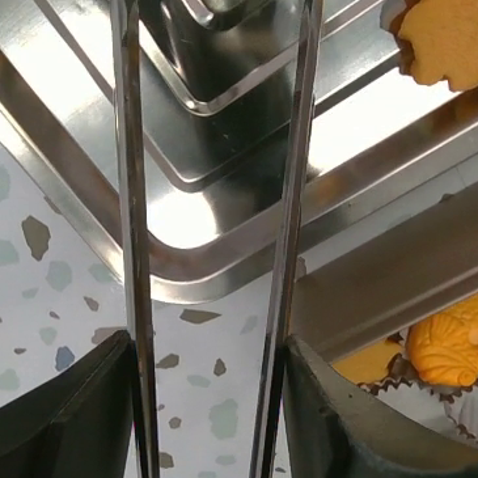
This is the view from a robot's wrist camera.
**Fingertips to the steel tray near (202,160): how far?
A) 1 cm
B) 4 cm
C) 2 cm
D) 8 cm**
D)

